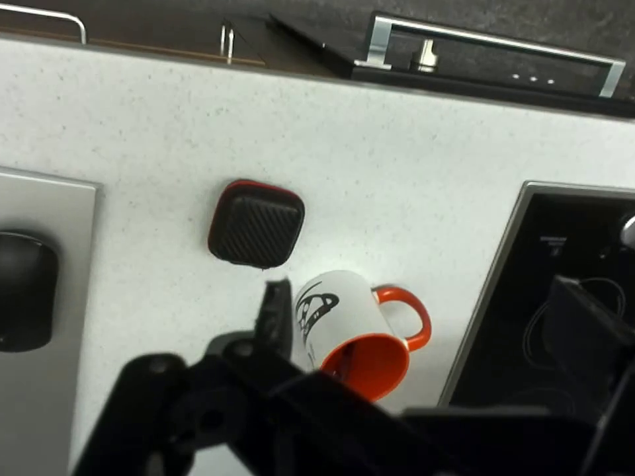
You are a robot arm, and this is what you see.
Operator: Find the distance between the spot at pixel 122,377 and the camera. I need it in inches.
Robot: 4.2 inches
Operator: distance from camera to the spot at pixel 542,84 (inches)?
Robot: 25.6 inches
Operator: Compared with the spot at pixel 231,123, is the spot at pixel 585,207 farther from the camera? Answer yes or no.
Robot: yes
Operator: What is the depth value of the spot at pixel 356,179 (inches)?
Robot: 16.9 inches
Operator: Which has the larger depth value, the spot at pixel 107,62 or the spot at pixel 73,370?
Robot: the spot at pixel 73,370
